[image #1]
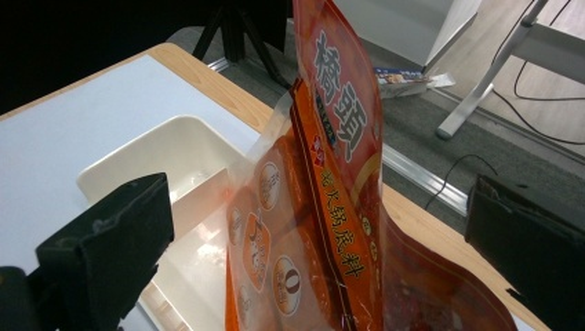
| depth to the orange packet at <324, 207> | 167 mm |
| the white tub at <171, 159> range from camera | 329 mm |
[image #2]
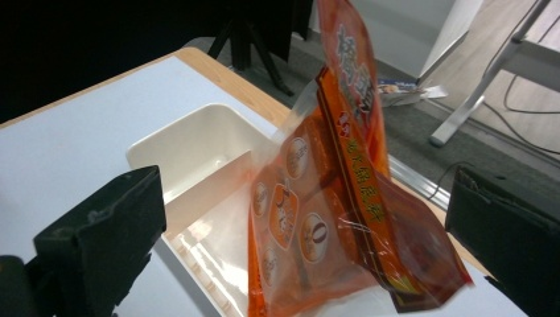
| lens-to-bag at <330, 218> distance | 194 mm |
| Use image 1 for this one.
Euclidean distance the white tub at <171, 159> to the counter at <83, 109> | 213 mm |
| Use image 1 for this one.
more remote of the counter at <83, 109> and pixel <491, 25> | Pixel <491, 25> |
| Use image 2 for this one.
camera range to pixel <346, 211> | 186 mm |
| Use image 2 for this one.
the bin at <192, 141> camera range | 347 mm |
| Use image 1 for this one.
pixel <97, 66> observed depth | 1186 mm |
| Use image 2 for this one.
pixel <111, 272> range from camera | 62 mm |
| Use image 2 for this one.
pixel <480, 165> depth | 1263 mm |
